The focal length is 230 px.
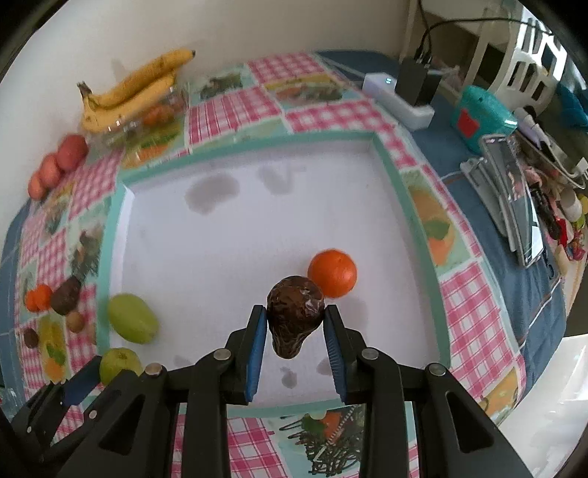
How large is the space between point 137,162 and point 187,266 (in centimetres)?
18.8

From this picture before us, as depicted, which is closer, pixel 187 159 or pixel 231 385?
pixel 231 385

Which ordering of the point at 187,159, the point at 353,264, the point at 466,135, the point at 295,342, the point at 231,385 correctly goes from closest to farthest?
the point at 231,385, the point at 295,342, the point at 353,264, the point at 187,159, the point at 466,135

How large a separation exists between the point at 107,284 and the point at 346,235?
236mm

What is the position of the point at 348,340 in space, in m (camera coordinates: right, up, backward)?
(0.022, -0.041, -0.084)

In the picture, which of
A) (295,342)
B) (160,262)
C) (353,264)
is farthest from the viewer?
(160,262)

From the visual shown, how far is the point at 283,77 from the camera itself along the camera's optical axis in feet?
1.040

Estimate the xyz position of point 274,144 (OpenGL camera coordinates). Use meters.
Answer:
(-0.020, 0.096, -0.217)

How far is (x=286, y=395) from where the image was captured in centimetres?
14.3

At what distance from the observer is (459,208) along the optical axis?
203mm

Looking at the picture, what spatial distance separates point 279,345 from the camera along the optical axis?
0.121m

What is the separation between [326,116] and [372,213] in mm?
142

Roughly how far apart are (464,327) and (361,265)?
0.392 ft

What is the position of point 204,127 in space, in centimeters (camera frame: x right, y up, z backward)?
(-11.7, 14.9, -25.9)

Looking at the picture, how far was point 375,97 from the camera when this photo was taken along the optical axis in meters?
0.269

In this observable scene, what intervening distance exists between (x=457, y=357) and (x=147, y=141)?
46.2 centimetres

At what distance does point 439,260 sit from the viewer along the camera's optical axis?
7.13 inches

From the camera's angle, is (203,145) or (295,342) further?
(203,145)

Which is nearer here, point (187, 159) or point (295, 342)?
point (295, 342)

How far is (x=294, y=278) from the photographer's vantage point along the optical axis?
0.123 meters

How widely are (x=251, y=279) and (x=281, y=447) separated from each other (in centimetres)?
14.6

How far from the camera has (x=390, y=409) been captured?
4.7cm

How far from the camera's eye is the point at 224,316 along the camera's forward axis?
0.556 ft
